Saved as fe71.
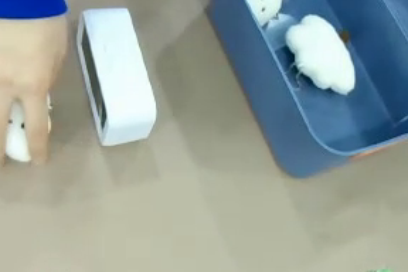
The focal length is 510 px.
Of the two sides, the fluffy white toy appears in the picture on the right.
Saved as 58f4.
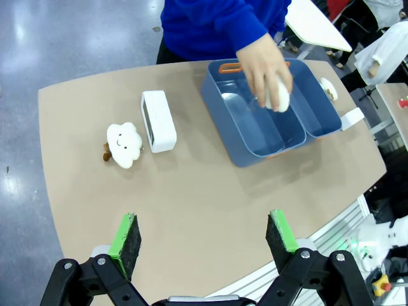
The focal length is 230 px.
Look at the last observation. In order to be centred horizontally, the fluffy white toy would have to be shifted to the right.
